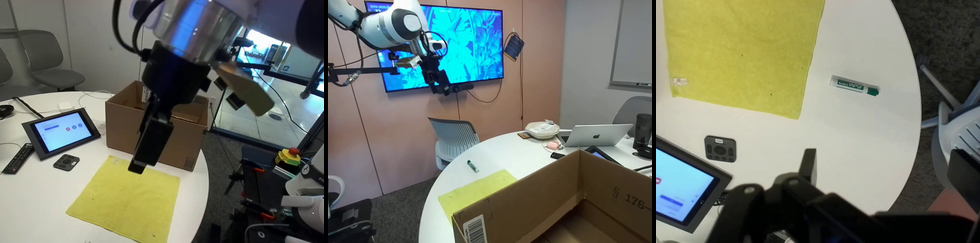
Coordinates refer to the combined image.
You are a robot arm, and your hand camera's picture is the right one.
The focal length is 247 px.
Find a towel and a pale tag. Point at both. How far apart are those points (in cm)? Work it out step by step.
Towel: at (737, 57), depth ≈ 56.1 cm
Pale tag: at (680, 81), depth ≈ 59.1 cm
Offset across the image ≈ 15.7 cm
Depth offset = 59.1 - 56.1 = 3.0 cm
Total distance = √(offset across the image² + depth offset²) = √(15.7² + 3.0²) = 16.0 cm
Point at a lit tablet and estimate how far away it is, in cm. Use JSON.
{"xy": [674, 175], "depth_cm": 69.8}
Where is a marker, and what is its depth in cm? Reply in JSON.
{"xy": [854, 86], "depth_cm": 58.4}
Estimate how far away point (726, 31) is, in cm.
52.9
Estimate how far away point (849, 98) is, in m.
0.61
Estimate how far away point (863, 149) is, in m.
0.70
